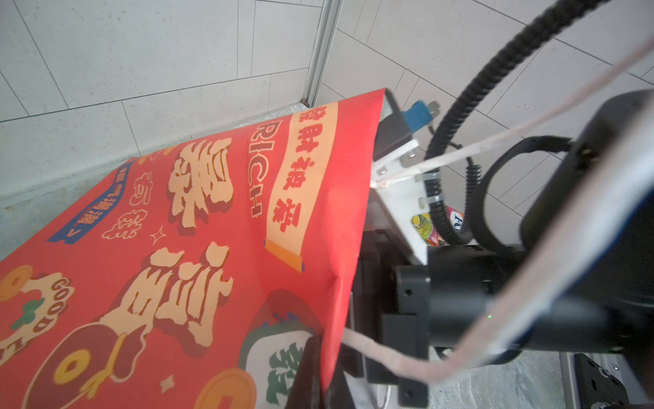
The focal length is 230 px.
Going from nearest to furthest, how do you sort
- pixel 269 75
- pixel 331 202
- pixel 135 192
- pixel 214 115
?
pixel 331 202
pixel 135 192
pixel 214 115
pixel 269 75

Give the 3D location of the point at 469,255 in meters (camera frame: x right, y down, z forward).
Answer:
(0.085, 0.023, 0.129)

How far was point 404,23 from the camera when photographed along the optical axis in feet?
1.67

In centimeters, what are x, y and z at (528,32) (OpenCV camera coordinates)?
(7.7, -6.2, 8.4)

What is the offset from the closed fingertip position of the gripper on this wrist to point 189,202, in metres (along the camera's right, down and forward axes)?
(-0.087, -0.056, 0.057)

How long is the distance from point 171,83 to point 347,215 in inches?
17.05

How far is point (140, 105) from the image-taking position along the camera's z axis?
361 millimetres

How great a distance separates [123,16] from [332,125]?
374 millimetres

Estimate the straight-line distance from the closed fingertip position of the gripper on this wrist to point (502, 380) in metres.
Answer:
0.38

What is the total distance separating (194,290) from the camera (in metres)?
0.12

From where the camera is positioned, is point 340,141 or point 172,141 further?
point 172,141

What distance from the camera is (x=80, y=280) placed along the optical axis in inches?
6.47

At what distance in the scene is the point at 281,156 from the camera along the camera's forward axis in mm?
112

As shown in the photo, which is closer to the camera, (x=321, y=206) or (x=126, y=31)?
(x=321, y=206)

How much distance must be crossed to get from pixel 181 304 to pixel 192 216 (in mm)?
50

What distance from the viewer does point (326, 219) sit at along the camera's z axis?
3.59 inches

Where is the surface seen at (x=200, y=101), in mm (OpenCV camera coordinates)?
(-227, -197, 434)

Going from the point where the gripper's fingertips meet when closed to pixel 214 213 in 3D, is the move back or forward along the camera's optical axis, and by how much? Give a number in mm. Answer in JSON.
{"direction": "forward", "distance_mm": 42}

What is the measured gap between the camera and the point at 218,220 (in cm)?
13.5

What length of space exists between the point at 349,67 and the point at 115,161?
57.3cm

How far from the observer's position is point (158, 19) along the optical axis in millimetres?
317

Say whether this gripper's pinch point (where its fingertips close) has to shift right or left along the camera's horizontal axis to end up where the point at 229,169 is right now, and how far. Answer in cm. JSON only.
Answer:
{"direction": "left", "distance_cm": 5.6}

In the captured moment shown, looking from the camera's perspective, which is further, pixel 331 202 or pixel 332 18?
pixel 332 18

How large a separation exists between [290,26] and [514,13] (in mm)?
421

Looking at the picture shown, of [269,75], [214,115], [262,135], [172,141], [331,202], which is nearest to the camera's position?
[331,202]

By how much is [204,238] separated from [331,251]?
8.8 cm

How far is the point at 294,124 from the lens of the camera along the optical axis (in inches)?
4.31
